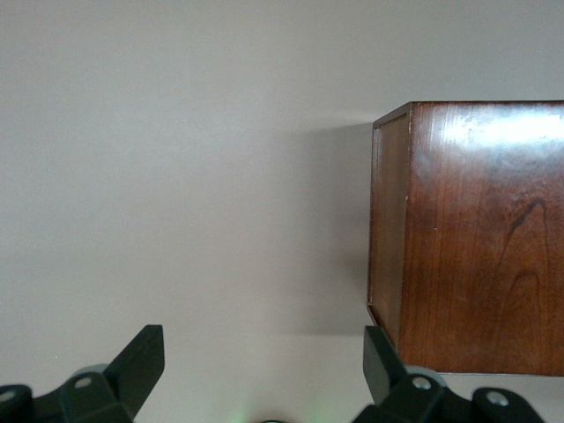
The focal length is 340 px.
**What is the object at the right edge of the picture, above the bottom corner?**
A shiny brown wooden box

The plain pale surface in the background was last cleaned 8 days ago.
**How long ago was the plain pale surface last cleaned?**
8 days ago

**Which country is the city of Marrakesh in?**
Marrakesh is in Morocco.

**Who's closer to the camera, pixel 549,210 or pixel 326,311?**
That would be pixel 549,210.

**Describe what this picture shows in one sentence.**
A glossy brown wooden box or cabinet is seen together with the black fingers of a robot gripper.

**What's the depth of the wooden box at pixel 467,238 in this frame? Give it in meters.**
Looks like 0.42m.

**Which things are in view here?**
A wooden box and two black gripper fingers

